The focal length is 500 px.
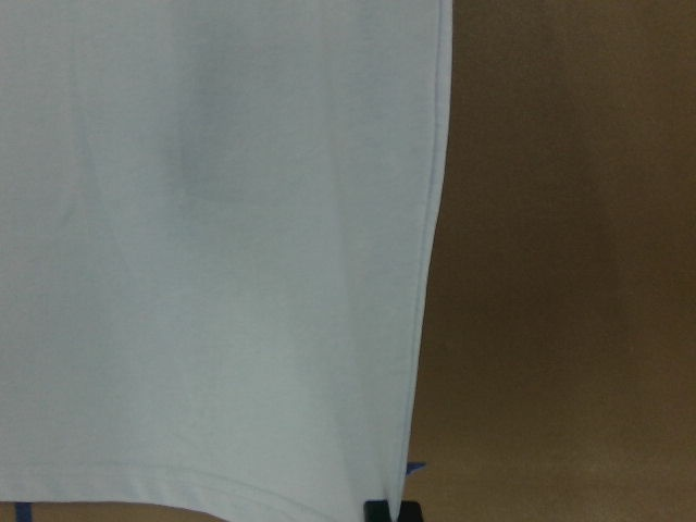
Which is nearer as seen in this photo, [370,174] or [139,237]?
[370,174]

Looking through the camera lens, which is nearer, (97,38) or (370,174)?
(370,174)

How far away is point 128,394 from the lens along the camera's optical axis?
248 mm

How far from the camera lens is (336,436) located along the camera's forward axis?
218 millimetres

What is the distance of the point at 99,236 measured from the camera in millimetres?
248

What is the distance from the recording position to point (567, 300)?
21.4 centimetres

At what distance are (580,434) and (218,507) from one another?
6.65 inches

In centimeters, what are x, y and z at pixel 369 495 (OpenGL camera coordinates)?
(0.8, -9.7, -20.8)

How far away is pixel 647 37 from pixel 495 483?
0.200 metres

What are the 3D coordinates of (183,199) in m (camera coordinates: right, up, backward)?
(-0.079, 0.029, -0.240)

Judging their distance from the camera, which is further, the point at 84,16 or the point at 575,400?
the point at 84,16

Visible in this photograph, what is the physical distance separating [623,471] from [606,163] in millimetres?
131

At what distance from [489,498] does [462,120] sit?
16.7 centimetres

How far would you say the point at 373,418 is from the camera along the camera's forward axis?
0.701ft

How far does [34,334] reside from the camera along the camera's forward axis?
257mm

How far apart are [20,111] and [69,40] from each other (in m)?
0.044

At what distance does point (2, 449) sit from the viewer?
0.859 ft

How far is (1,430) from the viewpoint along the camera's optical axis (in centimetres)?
26.2

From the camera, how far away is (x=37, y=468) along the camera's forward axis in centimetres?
25.8

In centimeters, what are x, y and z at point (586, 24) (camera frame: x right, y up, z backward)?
(9.9, 9.8, -21.0)

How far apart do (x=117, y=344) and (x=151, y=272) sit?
0.132 ft
